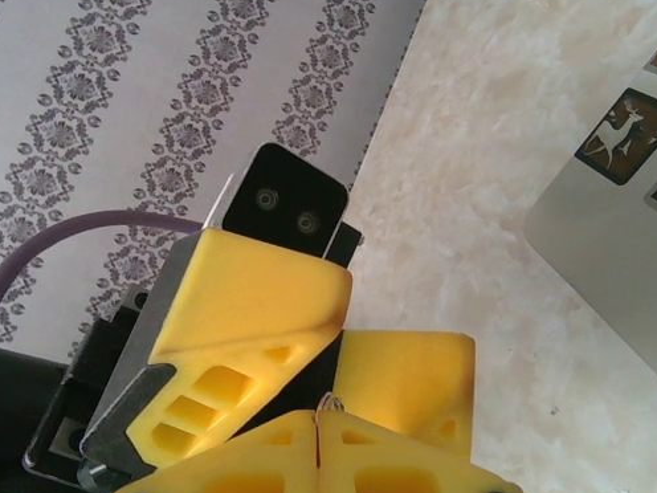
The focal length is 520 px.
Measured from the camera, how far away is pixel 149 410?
4.20 inches

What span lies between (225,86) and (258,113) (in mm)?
54

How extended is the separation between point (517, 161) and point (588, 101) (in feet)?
0.222

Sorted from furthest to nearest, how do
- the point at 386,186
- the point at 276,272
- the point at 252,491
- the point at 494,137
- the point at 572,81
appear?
the point at 386,186
the point at 494,137
the point at 572,81
the point at 276,272
the point at 252,491

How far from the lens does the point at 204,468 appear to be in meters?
0.070

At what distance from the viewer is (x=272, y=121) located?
69.1 centimetres

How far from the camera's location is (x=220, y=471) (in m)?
0.071

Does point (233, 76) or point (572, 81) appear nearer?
point (572, 81)

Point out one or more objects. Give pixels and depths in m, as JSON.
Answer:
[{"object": "key", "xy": [321, 419], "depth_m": 0.086}]

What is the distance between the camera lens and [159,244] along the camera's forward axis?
655 millimetres

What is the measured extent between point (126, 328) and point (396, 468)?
11.5 cm

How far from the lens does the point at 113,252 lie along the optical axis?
2.079ft

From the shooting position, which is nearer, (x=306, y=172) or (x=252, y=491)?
(x=252, y=491)

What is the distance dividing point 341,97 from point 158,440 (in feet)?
2.169

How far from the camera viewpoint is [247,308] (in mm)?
101

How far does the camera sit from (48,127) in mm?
583

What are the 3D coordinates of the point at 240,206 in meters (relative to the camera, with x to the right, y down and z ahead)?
(-0.032, -0.015, 0.189)

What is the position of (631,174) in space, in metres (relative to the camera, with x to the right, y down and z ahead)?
(0.135, -0.032, 0.235)
